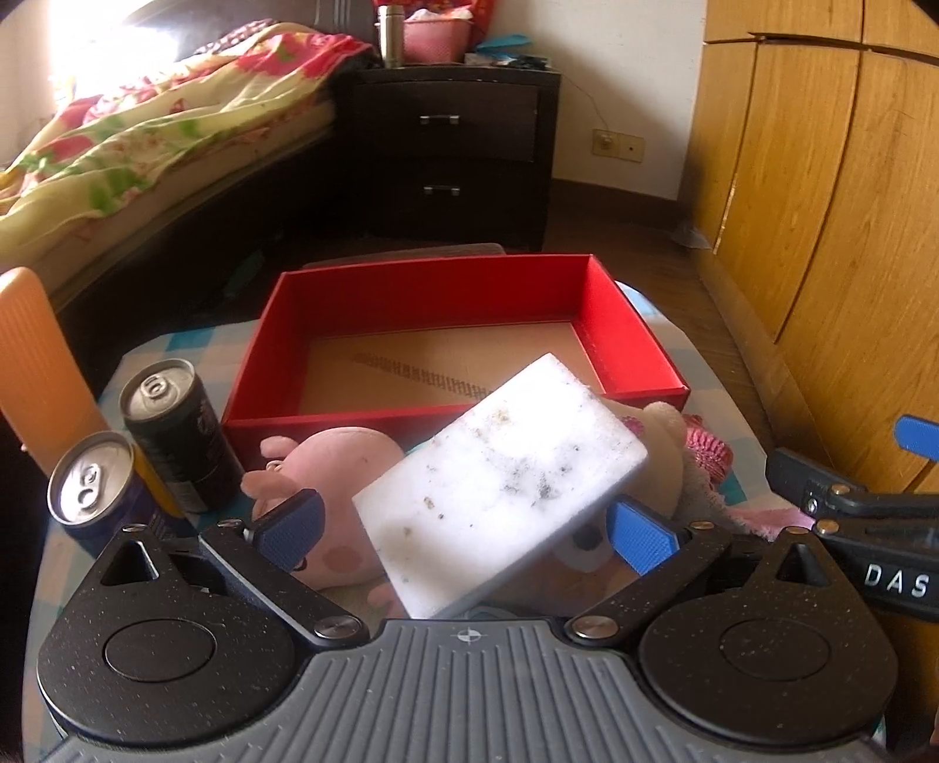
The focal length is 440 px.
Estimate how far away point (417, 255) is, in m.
0.544
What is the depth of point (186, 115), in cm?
53.5
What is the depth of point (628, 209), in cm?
130.2
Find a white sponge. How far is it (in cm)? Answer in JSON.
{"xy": [539, 456], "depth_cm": 14.3}
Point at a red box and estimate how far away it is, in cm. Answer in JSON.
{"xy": [392, 348], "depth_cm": 38.2}
